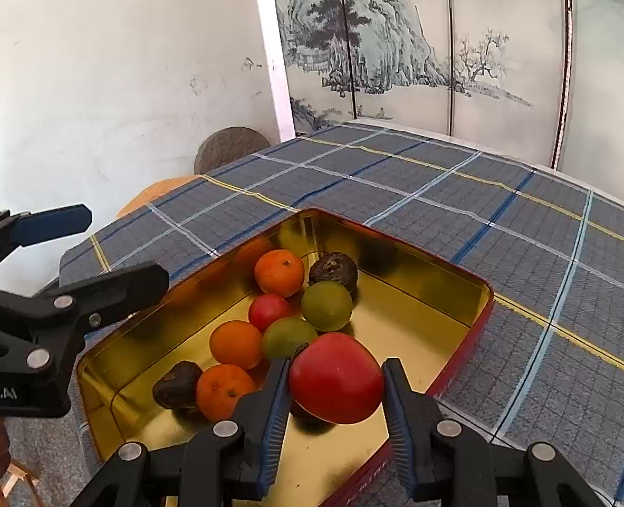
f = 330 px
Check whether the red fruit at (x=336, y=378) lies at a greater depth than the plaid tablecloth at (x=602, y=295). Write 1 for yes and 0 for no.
0
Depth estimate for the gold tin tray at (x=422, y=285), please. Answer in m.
approximately 0.227m
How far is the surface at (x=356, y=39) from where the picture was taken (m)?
approximately 1.160m
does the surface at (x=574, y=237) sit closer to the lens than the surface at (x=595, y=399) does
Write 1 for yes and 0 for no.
0
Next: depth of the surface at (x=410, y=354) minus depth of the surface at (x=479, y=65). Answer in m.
approximately -0.600m
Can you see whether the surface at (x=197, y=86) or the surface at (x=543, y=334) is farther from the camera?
the surface at (x=197, y=86)
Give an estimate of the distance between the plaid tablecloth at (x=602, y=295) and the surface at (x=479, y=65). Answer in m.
approximately 0.915m
